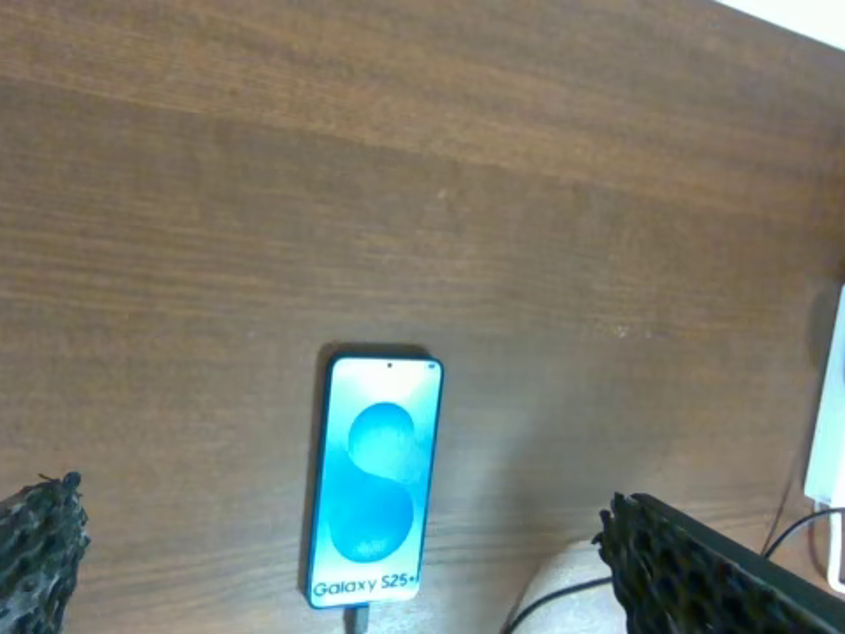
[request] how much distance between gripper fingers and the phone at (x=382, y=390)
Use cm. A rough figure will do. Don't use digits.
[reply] twenty-five centimetres
